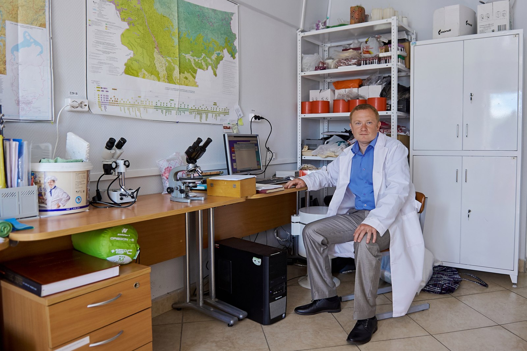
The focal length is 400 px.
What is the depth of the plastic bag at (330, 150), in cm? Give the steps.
Edge pixels: (311, 153), (348, 145)
Actual size ≈ 33.1 cm
Size in pixels = sqrt((348 - 311)^2 + (153 - 145)^2) = 38 px
Distance = focal length * actual size / size in pixels = 400 * 33.1 / 38 = 348.4 cm
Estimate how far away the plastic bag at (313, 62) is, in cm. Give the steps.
Edge pixels: (301, 61), (323, 61)
Actual size ≈ 20.4 cm
Size in pixels = 323 - 301 = 22 px
Distance = focal length * actual size / size in pixels = 400 * 20.4 / 22 = 370.9 cm
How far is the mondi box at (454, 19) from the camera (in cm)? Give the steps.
Edge pixels: (432, 22), (476, 22)
Actual size ≈ 34.5 cm
Size in pixels = 476 - 432 = 44 px
Distance = focal length * actual size / size in pixels = 400 * 34.5 / 44 = 313.6 cm
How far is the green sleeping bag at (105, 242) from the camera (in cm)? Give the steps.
Edge pixels: (73, 247), (138, 235)
Actual size ≈ 29.5 cm
Size in pixels = sqrt((138 - 73)^2 + (247 - 235)^2) = 66 px
Distance = focal length * actual size / size in pixels = 400 * 29.5 / 66 = 178.8 cm
